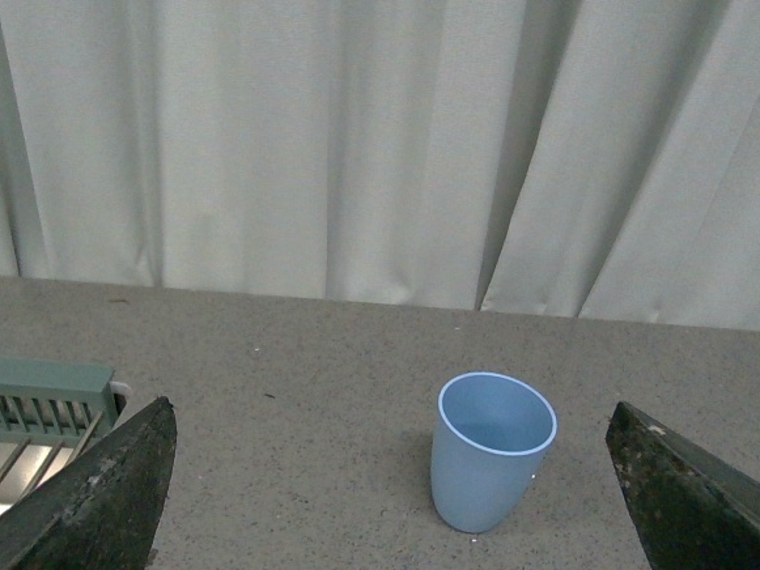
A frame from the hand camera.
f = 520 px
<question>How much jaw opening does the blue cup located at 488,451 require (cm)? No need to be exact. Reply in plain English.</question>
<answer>In reality, the blue cup located at 488,451 is 7 cm wide.</answer>
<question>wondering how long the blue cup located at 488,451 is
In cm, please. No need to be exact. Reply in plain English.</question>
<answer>Measured along its longest side, the blue cup located at 488,451 is about 12 cm.</answer>
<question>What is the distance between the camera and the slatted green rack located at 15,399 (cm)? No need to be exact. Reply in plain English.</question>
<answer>In camera coordinates, the slatted green rack located at 15,399 has a depth of 49 cm.</answer>
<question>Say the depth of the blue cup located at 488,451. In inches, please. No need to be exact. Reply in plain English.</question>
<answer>The camera is separated from the blue cup located at 488,451 by 13 in.</answer>
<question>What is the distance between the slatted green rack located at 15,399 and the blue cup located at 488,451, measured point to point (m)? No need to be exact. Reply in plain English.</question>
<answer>The blue cup located at 488,451 lies at a distance from the slatted green rack located at 15,399 of about 0.43 m.</answer>
